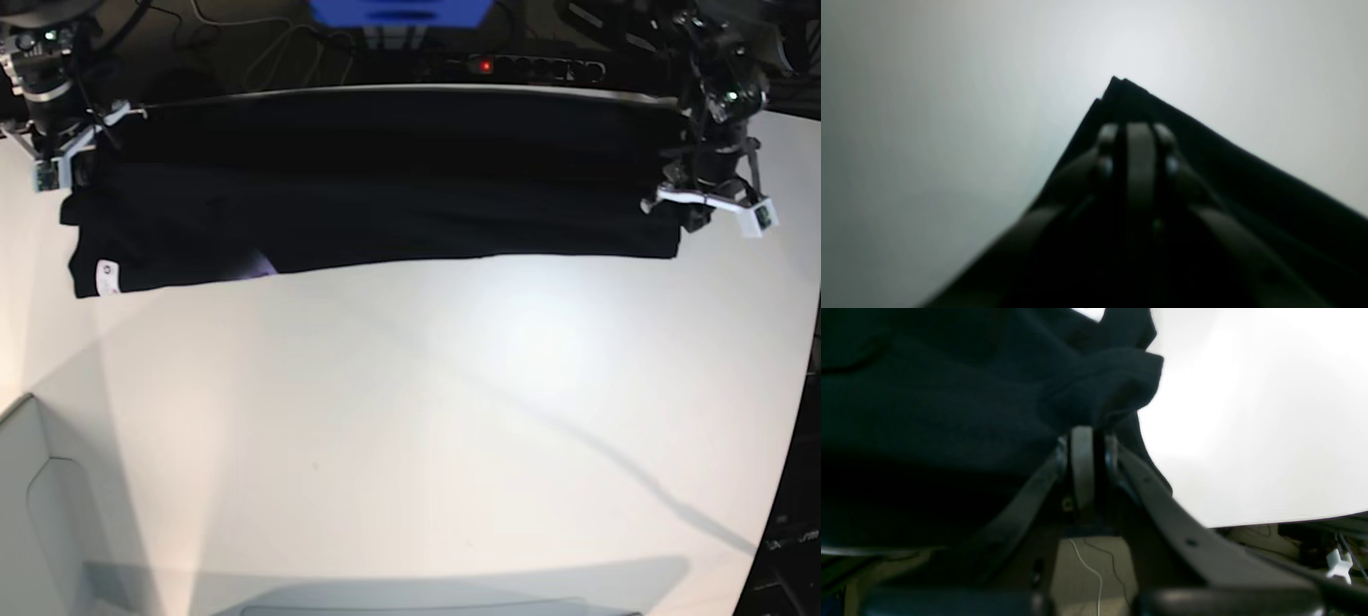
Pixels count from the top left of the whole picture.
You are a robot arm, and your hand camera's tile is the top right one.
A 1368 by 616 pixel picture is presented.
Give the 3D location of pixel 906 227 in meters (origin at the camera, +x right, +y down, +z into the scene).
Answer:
(-0.104, 0.041, 0.196)

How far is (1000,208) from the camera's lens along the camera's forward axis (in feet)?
0.66

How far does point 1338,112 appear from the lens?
9.05 inches

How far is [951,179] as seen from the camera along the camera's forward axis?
7.89 inches

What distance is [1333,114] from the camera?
0.23 m

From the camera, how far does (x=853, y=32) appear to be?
0.656 ft

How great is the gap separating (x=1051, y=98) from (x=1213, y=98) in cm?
10.5

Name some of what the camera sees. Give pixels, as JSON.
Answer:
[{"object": "T-shirt", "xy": [1281, 202]}]

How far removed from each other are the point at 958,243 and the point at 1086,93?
116mm

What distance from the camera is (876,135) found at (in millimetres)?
198

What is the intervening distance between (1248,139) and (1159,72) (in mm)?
75

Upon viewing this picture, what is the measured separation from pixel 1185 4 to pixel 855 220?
0.24 meters

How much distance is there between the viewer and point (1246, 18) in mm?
228

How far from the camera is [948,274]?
0.20m

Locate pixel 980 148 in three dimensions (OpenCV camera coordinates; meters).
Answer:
(-0.066, -0.003, 0.204)
